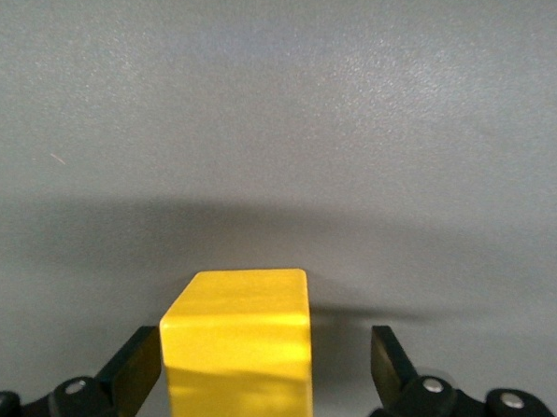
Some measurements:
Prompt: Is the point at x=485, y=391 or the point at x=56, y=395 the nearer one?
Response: Closer: the point at x=56, y=395

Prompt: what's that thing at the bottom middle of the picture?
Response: it's a yellow block with slightly rounded edges.

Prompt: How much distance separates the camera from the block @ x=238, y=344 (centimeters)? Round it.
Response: Around 11 cm.

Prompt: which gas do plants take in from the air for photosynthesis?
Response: carbon dioxide

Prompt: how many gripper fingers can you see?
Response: there are two, one on each side.

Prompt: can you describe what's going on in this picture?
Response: a bright yellow block sits on a plain grey surface, between the black fingers of a gripper. there's a soft shadow across the surface behind it, and the rest of the view is empty.

